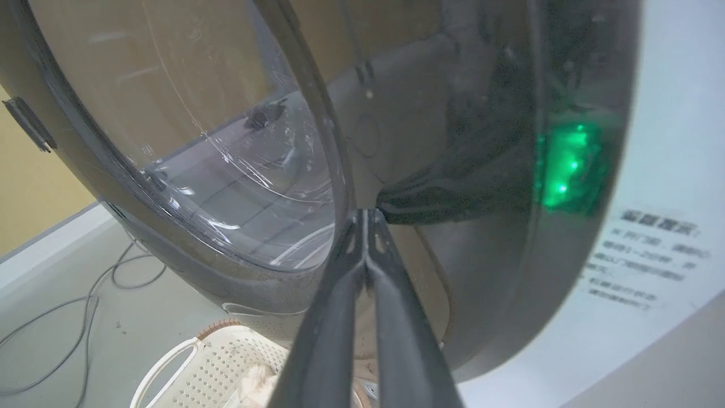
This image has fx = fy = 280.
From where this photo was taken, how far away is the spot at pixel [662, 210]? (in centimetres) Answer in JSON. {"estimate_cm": 8.2}
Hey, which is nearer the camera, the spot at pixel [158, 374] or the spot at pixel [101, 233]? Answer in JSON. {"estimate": "spot at pixel [158, 374]"}
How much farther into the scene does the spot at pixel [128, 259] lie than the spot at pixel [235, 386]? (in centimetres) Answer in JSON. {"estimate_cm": 28.4}
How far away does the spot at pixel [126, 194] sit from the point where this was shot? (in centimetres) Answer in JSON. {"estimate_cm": 31.5}
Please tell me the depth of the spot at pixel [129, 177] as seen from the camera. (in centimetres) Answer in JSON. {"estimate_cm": 31.6}
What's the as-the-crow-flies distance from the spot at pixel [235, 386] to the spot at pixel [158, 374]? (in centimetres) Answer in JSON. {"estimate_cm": 14.5}
